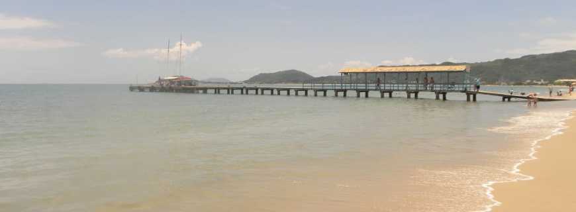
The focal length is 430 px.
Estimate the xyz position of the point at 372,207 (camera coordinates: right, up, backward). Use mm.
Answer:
(1366, -1634, -6941)

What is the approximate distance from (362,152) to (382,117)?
46.7 feet

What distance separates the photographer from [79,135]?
19.1 meters

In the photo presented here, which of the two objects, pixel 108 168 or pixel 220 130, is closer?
pixel 108 168

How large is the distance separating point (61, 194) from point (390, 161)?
25.3 feet

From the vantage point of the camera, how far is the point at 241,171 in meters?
10.2

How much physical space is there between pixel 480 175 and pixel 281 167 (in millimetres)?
4557

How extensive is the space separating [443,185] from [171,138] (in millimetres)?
12016

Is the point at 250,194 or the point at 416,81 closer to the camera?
the point at 250,194

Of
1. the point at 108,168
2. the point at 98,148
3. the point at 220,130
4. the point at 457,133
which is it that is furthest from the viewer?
the point at 220,130

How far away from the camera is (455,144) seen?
14.5m

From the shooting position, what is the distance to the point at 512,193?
7.45 metres

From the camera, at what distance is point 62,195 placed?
818cm

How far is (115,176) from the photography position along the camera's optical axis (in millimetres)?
9891

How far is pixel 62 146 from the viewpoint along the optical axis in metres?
15.5

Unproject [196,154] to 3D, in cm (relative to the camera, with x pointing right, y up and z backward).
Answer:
(-280, -148, -1318)

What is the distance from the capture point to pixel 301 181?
902 cm

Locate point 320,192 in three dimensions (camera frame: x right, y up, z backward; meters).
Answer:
(0.61, -1.61, -8.02)

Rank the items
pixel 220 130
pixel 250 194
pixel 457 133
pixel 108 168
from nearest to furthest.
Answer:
pixel 250 194 < pixel 108 168 < pixel 457 133 < pixel 220 130

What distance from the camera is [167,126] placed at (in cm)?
2342

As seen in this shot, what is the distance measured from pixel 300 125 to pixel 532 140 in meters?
11.3

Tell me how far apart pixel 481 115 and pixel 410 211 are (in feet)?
77.3

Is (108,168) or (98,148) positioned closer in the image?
(108,168)
